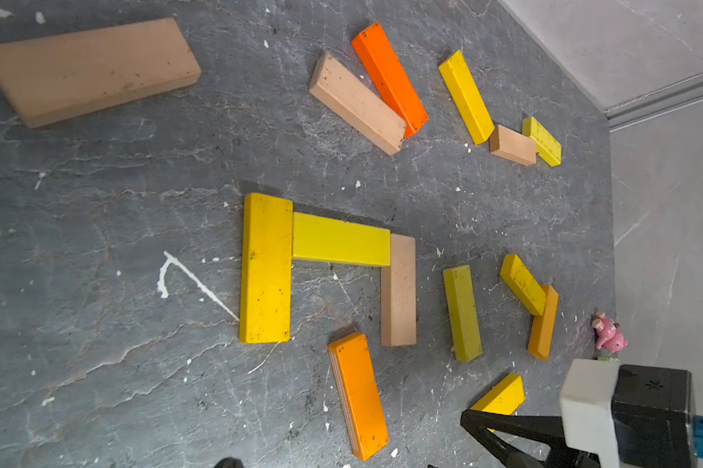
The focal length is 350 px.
Operator: Looking at the picture, what's the actual width of the long yellow block at (266, 292)? Give it in mm.
Robot: 30
Operator: What's the end-to-end length of the long yellow block at (266, 292)? Give it in mm.
Robot: 88
Operator: Between the bright yellow block at (456, 73) and the long yellow block at (266, 292), which is at greater depth?
Robot: bright yellow block
